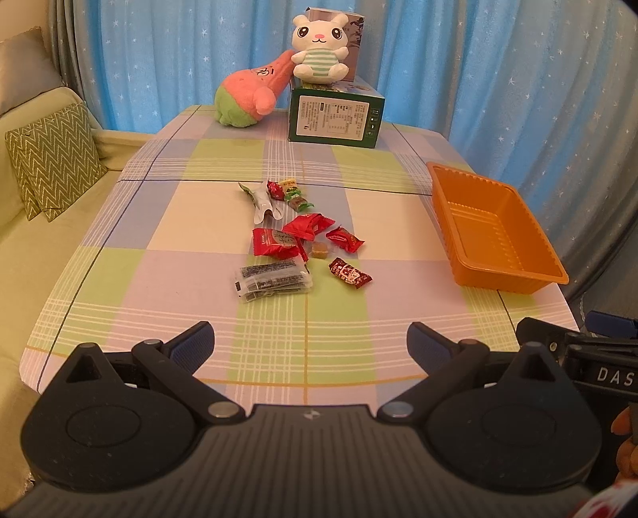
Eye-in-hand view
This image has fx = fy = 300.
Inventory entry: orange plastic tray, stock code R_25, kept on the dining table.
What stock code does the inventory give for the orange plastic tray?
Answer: The stock code given for the orange plastic tray is R_25.
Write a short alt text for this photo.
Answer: A black gripper faces a table with a pastel checked cloth, scattered wrapped snacks, two plush toys and an orange tray.
Please identify which of the white plush bunny near column 319, row 52 and the red candy near column 350, row 273 is nearest the camera. Answer in a sentence.
Answer: Between the white plush bunny near column 319, row 52 and the red candy near column 350, row 273, the one closer to the camera is the red candy.
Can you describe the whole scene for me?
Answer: A table covered with a pastel checked cloth has a small group of wrapped snacks in the middle and an empty orange tray on the right. At the back, a pink and green plush leans by a dark green box with a white plush on top, in front of blue starry curtains. A pale sofa with cushions is on the left, and black gripper parts fill the bottom of the view.
Along the viewing direction, how far away is the pink-green plush near column 251, row 100? Answer in a sentence.
Answer: By my estimate, the pink-green plush near column 251, row 100 is 60.6 cm from the camera.
